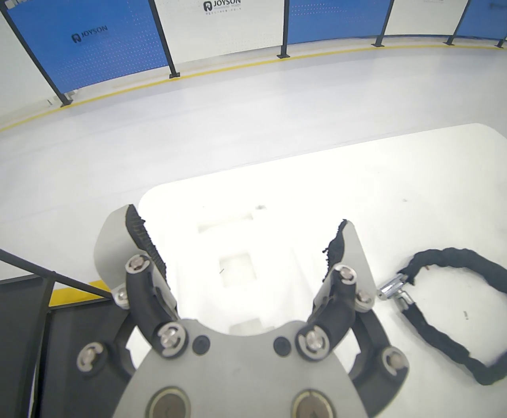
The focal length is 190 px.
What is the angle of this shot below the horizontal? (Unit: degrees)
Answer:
approximately 55°
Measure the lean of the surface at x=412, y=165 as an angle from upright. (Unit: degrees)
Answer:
approximately 90°
